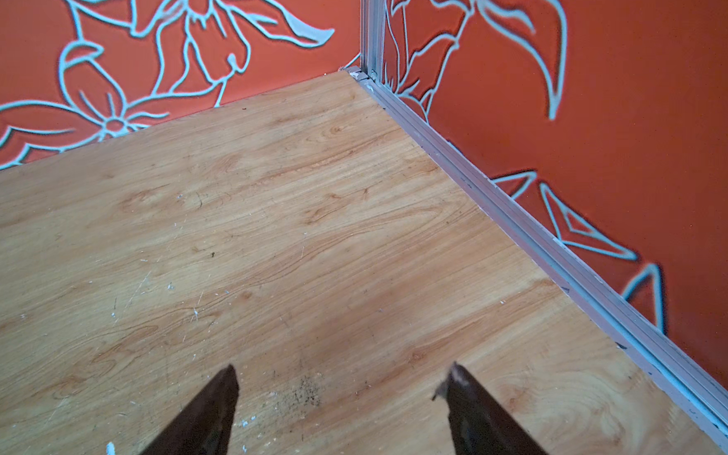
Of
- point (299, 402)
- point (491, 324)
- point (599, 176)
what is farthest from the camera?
point (599, 176)

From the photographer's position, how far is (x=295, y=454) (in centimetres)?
19.2

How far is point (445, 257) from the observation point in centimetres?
28.4

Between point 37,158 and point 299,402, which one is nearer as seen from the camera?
point 299,402

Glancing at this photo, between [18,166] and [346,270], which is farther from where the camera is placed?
[18,166]

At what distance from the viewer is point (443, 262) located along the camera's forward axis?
280mm

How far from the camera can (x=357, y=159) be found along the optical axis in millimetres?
367

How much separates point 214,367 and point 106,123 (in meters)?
0.43

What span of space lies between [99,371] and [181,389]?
0.08 m

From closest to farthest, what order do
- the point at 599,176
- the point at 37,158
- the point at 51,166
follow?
the point at 599,176, the point at 51,166, the point at 37,158

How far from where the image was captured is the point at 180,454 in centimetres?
6.0

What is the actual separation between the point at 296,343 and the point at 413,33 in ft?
1.49

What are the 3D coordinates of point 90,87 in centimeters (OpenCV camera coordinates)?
(-40.3, -19.2, 37.2)

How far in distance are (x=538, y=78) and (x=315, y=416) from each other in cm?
36.7

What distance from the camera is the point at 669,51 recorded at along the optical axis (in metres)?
0.22

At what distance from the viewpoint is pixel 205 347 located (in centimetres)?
22.9

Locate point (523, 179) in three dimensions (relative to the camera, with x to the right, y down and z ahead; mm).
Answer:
(198, -57, 366)

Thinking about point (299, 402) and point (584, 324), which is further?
point (584, 324)

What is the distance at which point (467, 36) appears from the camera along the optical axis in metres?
0.36

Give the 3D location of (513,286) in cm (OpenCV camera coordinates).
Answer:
(13.5, 5.0, 26.7)

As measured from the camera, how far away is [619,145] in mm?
269

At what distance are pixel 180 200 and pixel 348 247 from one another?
0.22 meters

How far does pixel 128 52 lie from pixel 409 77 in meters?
0.43
